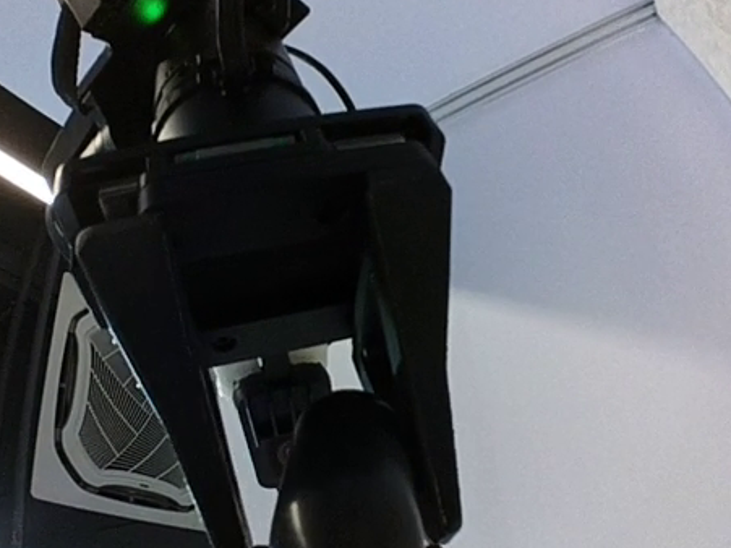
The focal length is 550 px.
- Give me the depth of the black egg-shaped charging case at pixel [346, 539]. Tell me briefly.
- Approximately 7 cm.
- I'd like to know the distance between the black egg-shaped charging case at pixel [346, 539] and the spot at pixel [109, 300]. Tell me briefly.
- 6 cm or so.
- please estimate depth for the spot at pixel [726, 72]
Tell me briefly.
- 58 cm.
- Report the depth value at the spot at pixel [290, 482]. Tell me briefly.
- Around 8 cm.
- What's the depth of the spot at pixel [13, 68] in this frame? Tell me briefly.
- About 73 cm.
